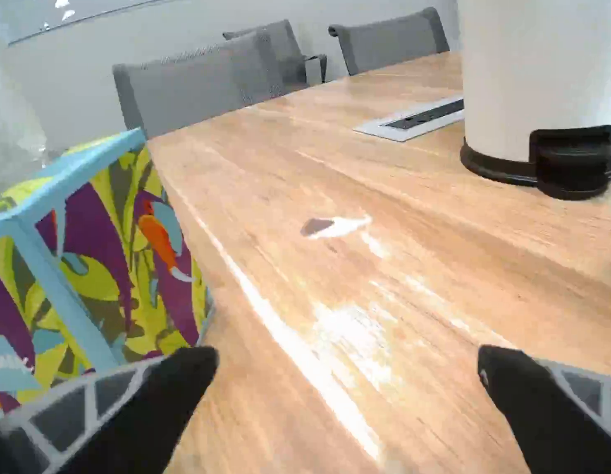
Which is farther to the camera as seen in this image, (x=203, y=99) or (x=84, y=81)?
(x=84, y=81)

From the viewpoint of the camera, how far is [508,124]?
329mm

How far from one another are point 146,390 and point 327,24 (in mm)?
2617

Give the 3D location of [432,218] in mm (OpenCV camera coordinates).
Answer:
(104, -16, 325)

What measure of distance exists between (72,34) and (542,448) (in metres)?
2.783

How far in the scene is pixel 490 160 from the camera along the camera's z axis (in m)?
0.360

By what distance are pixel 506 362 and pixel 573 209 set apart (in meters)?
0.257

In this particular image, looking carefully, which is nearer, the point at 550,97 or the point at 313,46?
the point at 550,97

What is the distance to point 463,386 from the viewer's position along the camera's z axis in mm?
180

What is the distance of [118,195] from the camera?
0.194 meters

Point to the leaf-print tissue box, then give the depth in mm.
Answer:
[52,273], 150 mm

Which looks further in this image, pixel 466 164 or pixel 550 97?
pixel 466 164

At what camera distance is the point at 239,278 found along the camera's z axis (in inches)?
12.28

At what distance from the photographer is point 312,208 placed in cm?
39.2

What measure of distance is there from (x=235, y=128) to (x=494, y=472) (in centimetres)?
75.9

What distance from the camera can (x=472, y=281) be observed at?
0.243 meters

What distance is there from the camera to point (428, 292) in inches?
9.65

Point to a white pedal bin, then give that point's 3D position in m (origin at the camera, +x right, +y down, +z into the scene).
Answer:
(547, 9), at (0.178, -0.171, 0.264)

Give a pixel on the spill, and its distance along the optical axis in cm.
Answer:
(317,226), 35.8 cm

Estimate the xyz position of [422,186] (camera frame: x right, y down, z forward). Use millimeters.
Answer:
(112, -49, 381)
